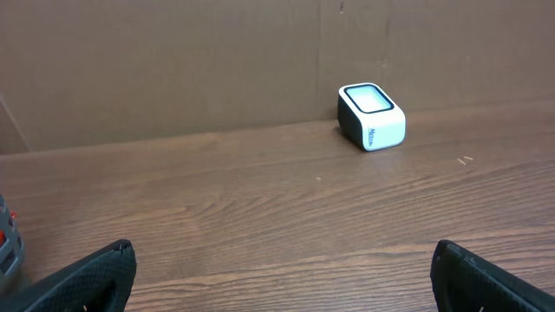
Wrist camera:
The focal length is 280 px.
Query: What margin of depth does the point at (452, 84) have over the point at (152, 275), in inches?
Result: 13 in
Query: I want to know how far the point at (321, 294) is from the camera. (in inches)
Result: 11 in
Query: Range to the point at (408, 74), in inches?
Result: 24 in
